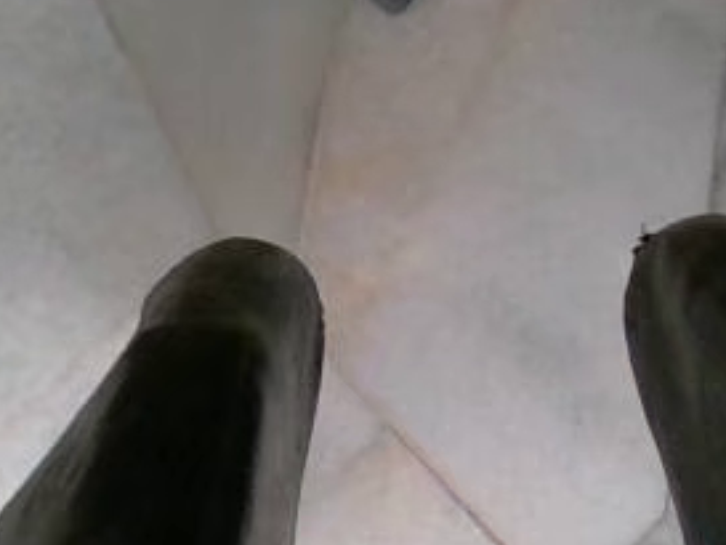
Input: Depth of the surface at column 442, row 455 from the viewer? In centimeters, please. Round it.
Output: The depth is 64cm.
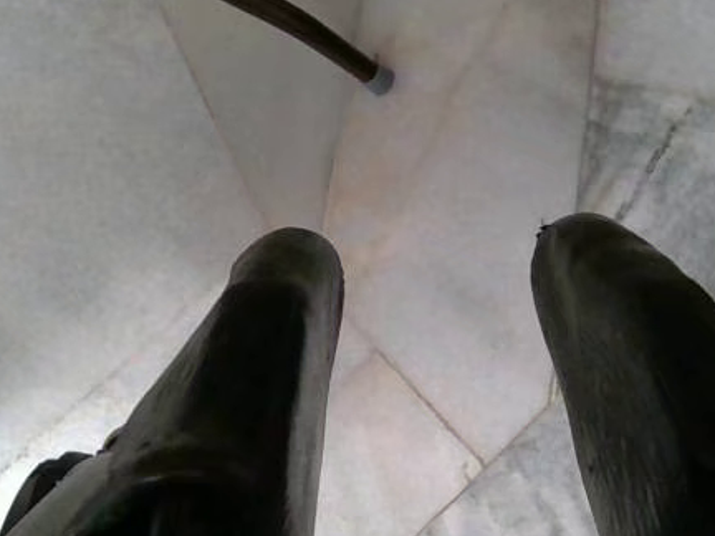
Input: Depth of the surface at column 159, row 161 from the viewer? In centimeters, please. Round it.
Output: The depth is 63cm.
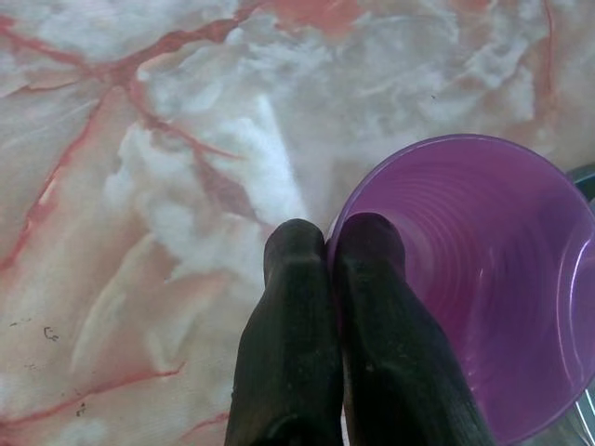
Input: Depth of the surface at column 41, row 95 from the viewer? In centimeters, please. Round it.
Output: The depth is 20cm.
